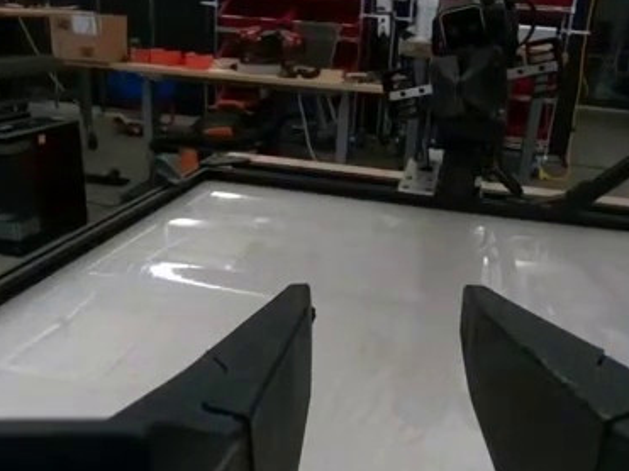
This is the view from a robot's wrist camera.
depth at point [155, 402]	0.2 ft
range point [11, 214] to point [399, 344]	8.7 ft
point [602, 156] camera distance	12.5 ft
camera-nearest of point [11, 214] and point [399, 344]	point [399, 344]
